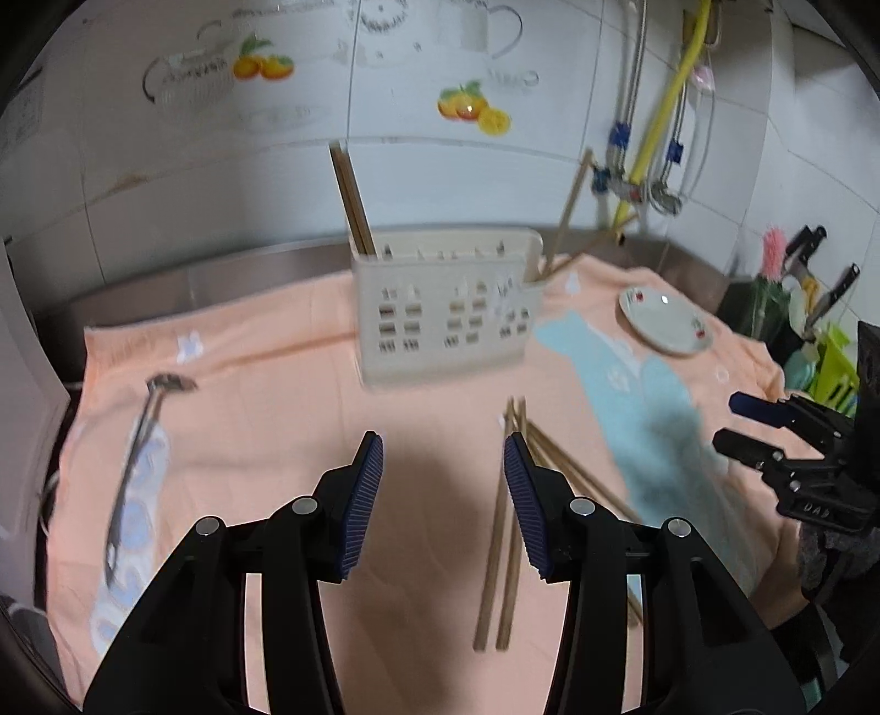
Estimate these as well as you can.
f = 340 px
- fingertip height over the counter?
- 141 mm
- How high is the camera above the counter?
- 250 mm
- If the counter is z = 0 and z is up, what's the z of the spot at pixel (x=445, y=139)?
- 227 mm
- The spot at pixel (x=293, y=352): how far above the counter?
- 0 mm
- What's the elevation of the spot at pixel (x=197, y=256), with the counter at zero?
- 113 mm
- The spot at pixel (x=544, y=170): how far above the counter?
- 202 mm
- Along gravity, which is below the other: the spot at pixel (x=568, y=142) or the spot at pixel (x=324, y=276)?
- the spot at pixel (x=324, y=276)
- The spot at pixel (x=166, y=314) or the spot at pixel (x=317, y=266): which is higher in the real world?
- the spot at pixel (x=317, y=266)
